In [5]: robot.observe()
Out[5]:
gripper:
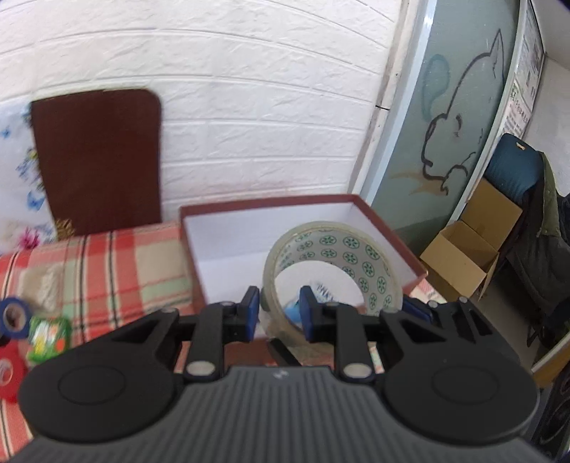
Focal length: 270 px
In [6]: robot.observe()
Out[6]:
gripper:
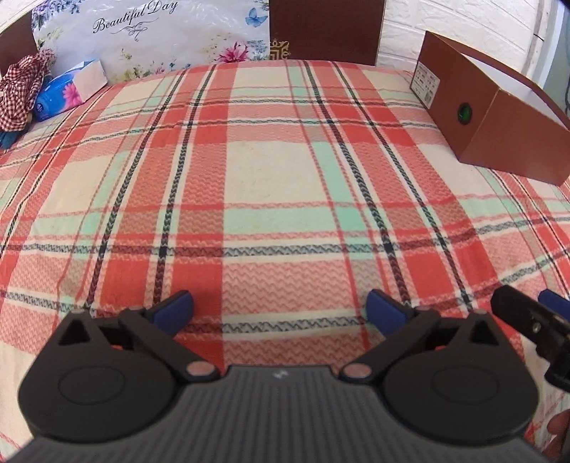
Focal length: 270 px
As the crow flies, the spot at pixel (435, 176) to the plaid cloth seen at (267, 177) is sixteen centimetres.
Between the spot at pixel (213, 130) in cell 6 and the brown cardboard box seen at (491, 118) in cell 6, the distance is thirty centimetres.
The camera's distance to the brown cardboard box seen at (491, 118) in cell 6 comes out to nineteen centimetres.
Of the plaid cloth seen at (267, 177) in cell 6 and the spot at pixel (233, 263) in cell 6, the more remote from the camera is the plaid cloth seen at (267, 177) in cell 6.
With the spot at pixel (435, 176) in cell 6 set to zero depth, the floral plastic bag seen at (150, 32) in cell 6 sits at eleven centimetres.
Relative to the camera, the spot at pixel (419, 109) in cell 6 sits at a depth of thirty-one centimetres.
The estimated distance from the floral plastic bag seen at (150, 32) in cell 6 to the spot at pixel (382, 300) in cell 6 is fifty-two centimetres.
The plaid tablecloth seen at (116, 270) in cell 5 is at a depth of thirty-four centimetres.
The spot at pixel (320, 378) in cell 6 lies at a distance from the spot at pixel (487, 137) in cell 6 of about thirty centimetres.
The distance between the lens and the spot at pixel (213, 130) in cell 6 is twenty-six centimetres.
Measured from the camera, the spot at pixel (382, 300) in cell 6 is twelve centimetres away.
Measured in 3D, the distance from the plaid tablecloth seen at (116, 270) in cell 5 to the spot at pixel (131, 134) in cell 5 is twenty centimetres.
